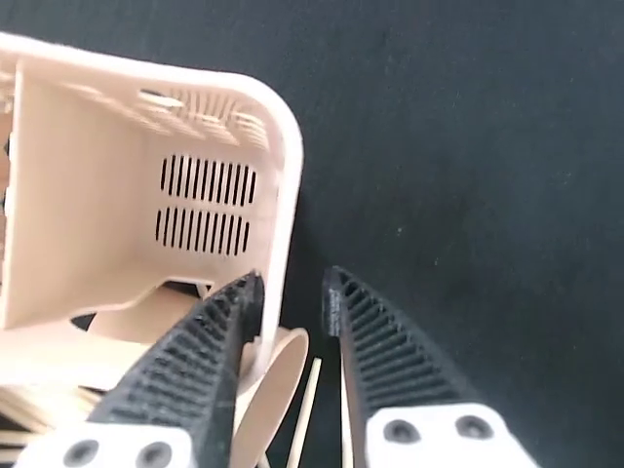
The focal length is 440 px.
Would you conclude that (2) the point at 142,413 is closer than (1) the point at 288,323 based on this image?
Yes

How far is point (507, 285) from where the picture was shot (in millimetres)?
247

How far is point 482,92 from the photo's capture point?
26.8cm

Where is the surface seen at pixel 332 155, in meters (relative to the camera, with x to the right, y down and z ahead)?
(0.016, -0.043, 0.261)

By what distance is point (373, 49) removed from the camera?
27.3 centimetres

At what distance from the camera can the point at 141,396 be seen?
0.278 ft

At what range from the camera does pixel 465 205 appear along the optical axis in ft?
0.838

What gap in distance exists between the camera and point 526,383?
23.7 centimetres

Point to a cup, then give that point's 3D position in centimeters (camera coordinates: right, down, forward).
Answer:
[268, 400], at (-2.0, 8.9, 23.0)

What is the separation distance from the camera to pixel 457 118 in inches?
10.44

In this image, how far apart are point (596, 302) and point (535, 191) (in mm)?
69

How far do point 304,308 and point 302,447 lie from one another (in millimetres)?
70

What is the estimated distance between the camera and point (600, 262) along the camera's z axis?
0.250m

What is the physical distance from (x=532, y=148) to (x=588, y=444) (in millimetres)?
164

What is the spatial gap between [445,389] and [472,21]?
0.258m

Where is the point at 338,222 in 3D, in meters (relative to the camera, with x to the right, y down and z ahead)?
(0.019, -0.003, 0.254)

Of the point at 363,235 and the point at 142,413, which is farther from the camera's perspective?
the point at 363,235
